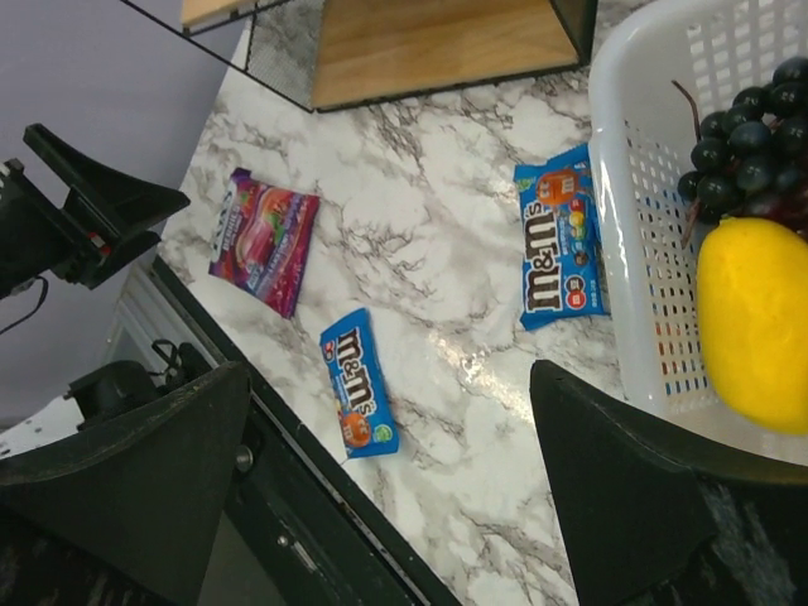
(1) Determine the left-right offset of the round yellow fruit near (753, 259) from the fingertips.
1. right by 186 mm
2. left by 186 mm
Solution: 1.
(2) Would the round yellow fruit near (753, 259) remain out ahead of the end effector after it moves 200 mm forward?
1. Yes
2. No
Solution: 2.
